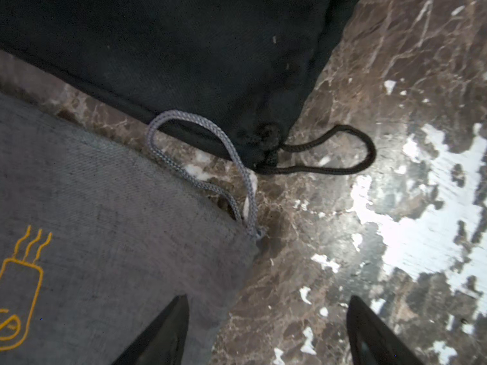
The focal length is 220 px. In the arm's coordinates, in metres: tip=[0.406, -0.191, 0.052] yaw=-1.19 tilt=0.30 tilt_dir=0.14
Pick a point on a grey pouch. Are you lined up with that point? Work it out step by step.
Grey pouch: pixel (63, 241)
Where the gripper would land: (261, 258)
Gap right in the image ≈ -0.105 m
Gap up in the image ≈ 0.017 m
Image right, in the arm's axes = (cos(yaw), sin(yaw)) = (cos(-1.19), sin(-1.19)) = (0.372, -0.928)
Image up, in the arm's axes = (-sin(yaw), cos(yaw)) = (0.928, 0.372)
Move = gap right × image right + gap up × image up = -0.105 × (0.372, -0.928) + 0.017 × (0.928, 0.372) = (-0.023, 0.104) m
Target = tip + move = (0.406, -0.191) + (-0.023, 0.104) = (0.383, -0.087) m
Length of the move = √((-0.023)² + 0.104²) = 0.107 m
Lined up (within 0.02 m)? 0.107 ≥ 0.02, so no
